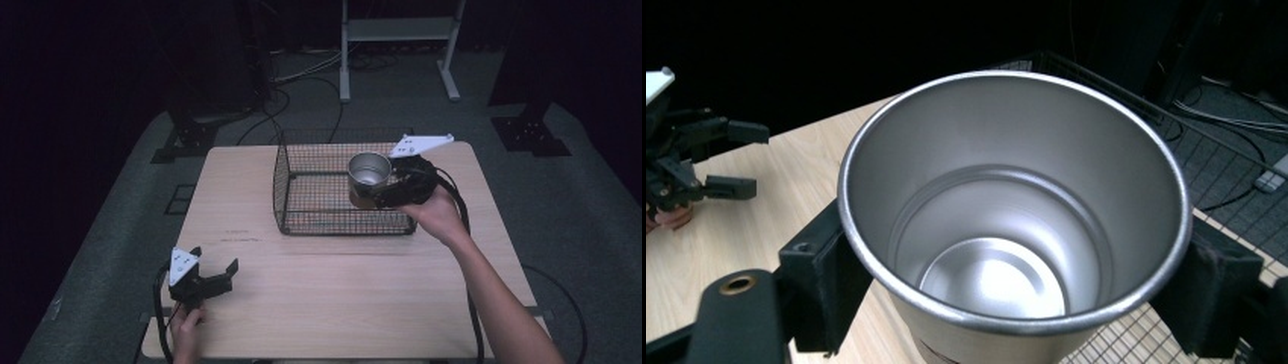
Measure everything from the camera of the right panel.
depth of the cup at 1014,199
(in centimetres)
11.4

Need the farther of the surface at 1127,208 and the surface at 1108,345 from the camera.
surface at 1108,345

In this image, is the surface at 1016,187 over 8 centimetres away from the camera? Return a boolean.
True

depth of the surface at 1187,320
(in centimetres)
6.7

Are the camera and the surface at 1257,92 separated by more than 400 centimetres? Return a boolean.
False

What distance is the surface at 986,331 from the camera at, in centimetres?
4.7

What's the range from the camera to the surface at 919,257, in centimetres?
10.9

